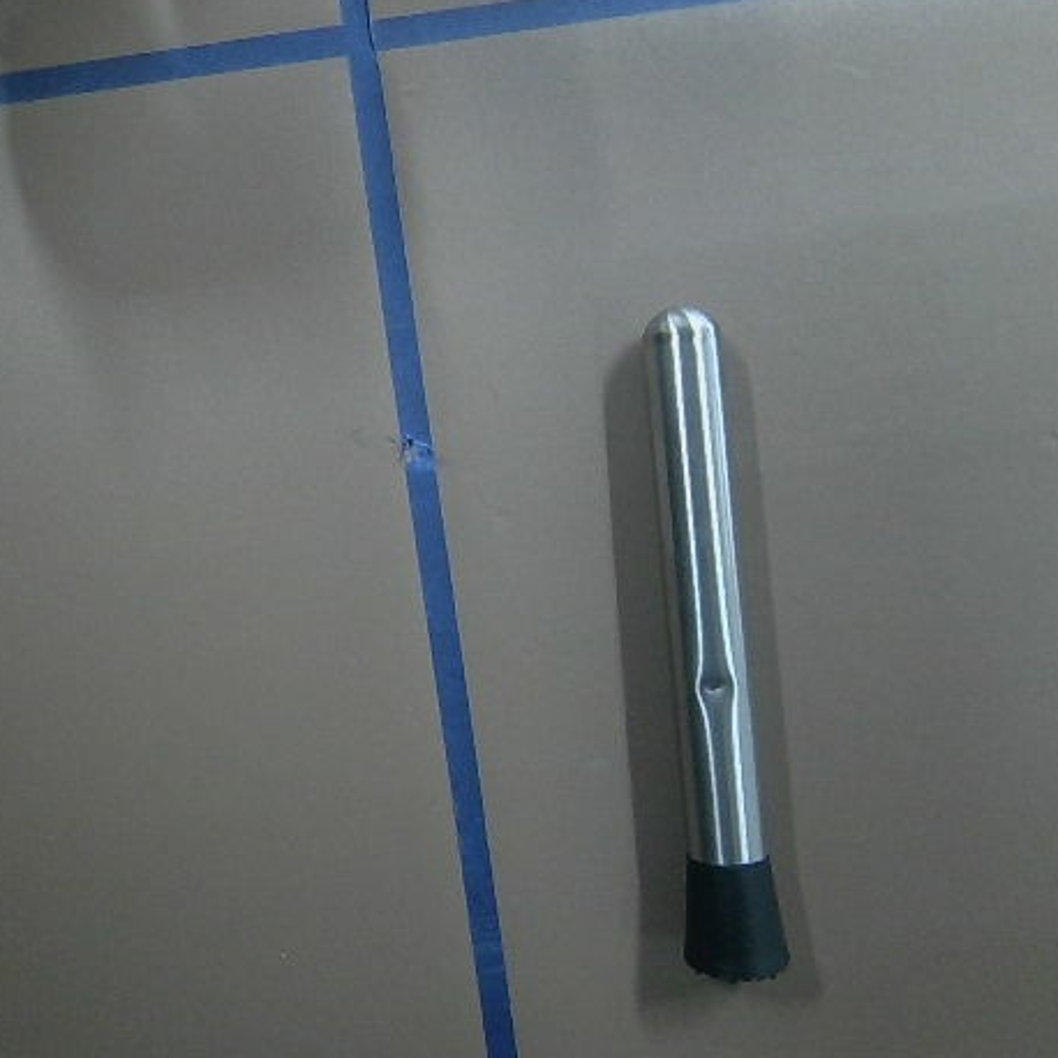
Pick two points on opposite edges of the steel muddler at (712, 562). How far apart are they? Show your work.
Physical size ≈ 20.7 cm
Opposite edges: (698, 311), (738, 982)
Size in the image = sqrt((738 - 698)^2 + (982 - 311)^2) = 672 px
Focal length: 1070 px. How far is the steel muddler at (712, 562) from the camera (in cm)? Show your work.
Depth = focal length * physical size / size in the image = 1070 * 20.7 / 672 = 33.0 cm
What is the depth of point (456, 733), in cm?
35.2
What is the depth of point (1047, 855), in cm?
35.5
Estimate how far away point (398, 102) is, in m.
0.346
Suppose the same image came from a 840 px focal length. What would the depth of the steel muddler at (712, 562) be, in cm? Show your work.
Depth = focal length * physical size / size in the image = 840 * 20.7 / 672 = 25.9 cm
